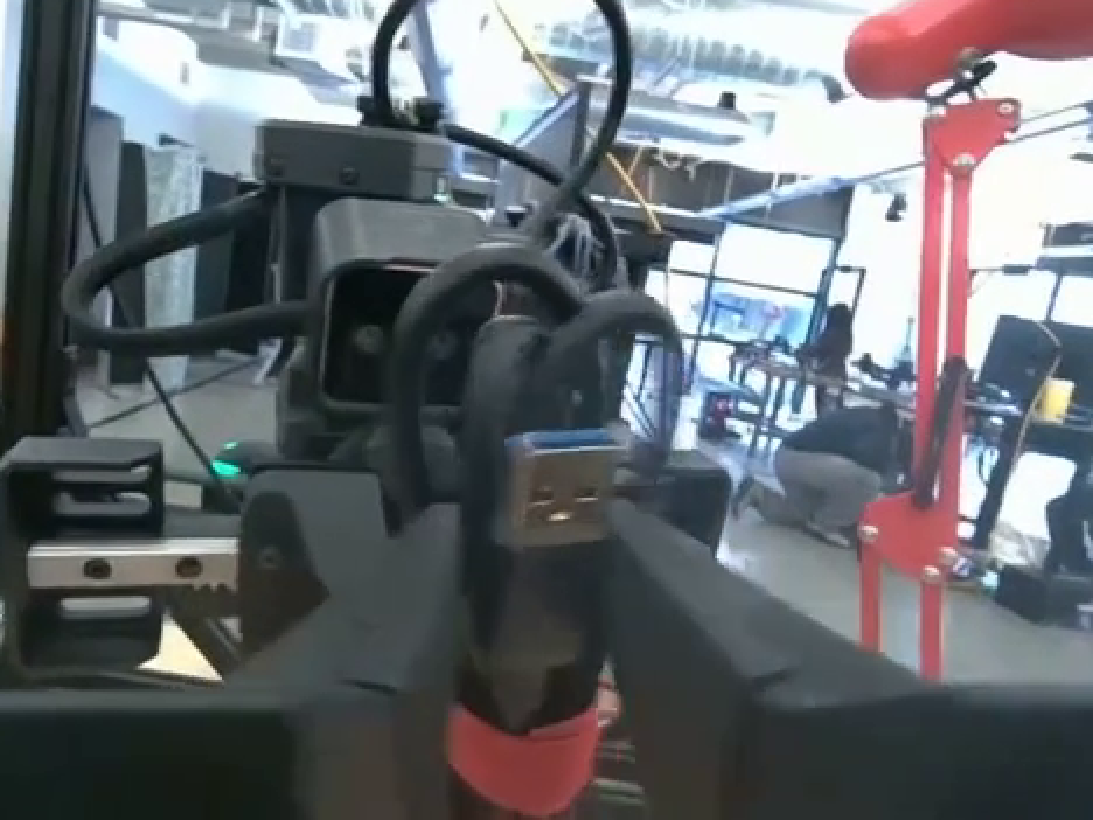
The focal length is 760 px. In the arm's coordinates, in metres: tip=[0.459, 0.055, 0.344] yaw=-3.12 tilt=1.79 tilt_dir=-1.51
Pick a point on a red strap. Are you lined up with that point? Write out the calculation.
Red strap: pixel (524, 751)
Going straight down, the gripper lands at: (516, 619)
Offset right in the image: about 0.006 m
Offset up in the image: about 0.006 m, ignoring height (the point only appears below the landing spot because of the viewpoint)
Image right, in the arm's axes = (cos(yaw), sin(yaw)) = (cos(-3.12), sin(-3.12)) = (-1.000, -0.022)
Image up, in the arm's axes = (-sin(yaw), cos(yaw)) = (0.022, -1.000)
Move = offset right * image right + offset up * image up = 0.006 * (-1.000, -0.022) + 0.006 * (0.022, -1.000) = (-0.006, -0.006) m
Target = tip + move = (0.459, 0.055) + (-0.006, -0.006) = (0.453, 0.049) m
Length of the move = sqrt((-0.006)^2 + (-0.006)^2) = 0.008 m
Lined up (within 0.02 m)? 0.008 < 0.02, so yes
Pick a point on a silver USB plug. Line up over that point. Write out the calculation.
Silver USB plug: pixel (564, 498)
Going straight down, the gripper lands at: (516, 619)
Offset right in the image: about 0.002 m
Offset up in the image: about -0.006 m, ignoring height (the point only appears above the landing spot because of the viewpoint)
Image right, in the arm's axes = (cos(yaw), sin(yaw)) = (cos(-3.12), sin(-3.12)) = (-1.000, -0.022)
Image up, in the arm's axes = (-sin(yaw), cos(yaw)) = (0.022, -1.000)
Move = offset right * image right + offset up * image up = 0.002 * (-1.000, -0.022) + (-0.006) * (0.022, -1.000) = (-0.002, 0.006) m
Target = tip + move = (0.459, 0.055) + (-0.002, 0.006) = (0.457, 0.061) m
Length of the move = sqrt((-0.002)^2 + 0.006^2) = 0.006 m
Already lined up (within 0.02 m)? 0.006 < 0.02, so yes
